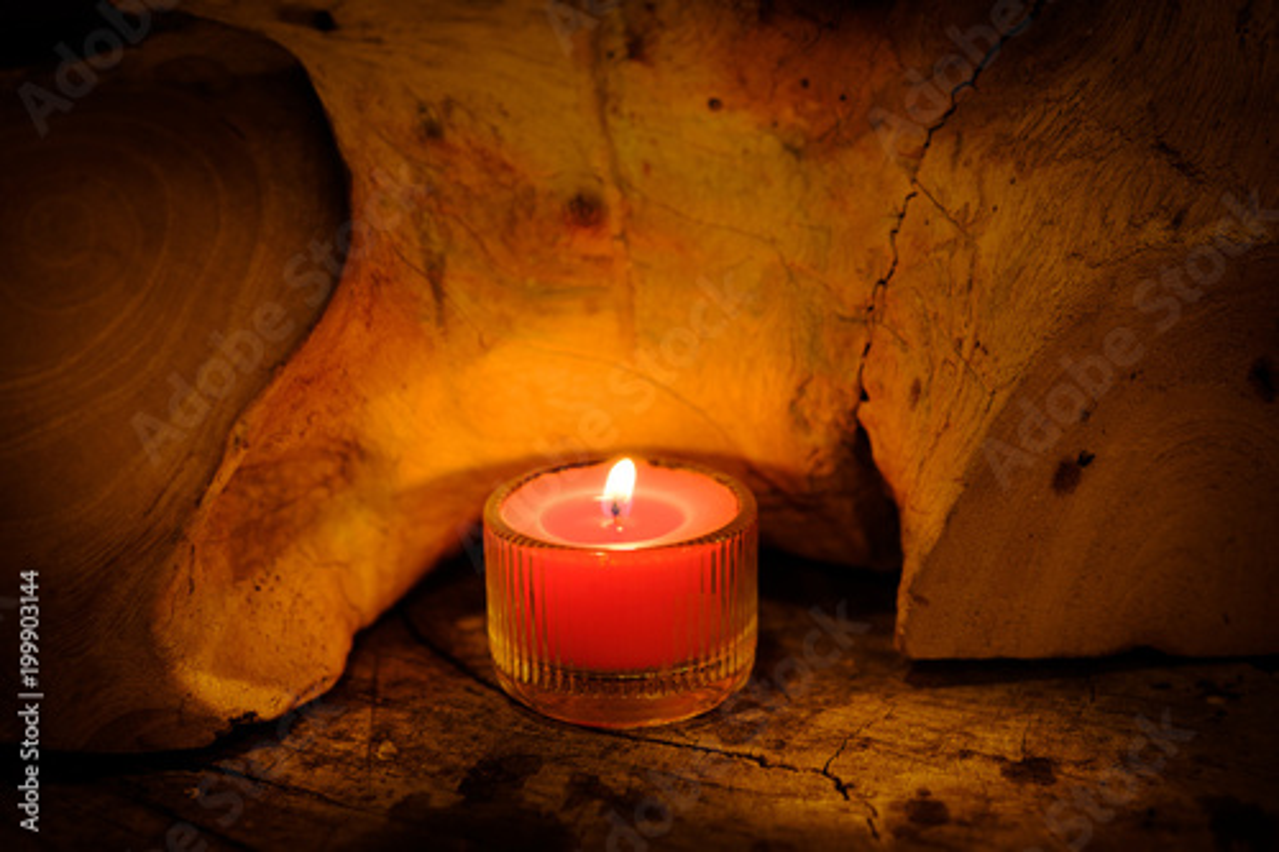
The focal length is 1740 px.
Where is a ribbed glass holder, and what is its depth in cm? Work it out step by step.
Location: (622, 615)
Edges: (489, 620), (755, 612)
Apparent size = √((755 − 489)² + (620 − 612)²) = 266 px
True size ≈ 5.8 cm
Depth = focal length × true size / apparent size = 1740 × 5.8 / 266 = 37.9 cm
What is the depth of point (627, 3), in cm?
37.8
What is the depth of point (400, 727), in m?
0.382
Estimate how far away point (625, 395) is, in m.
0.425
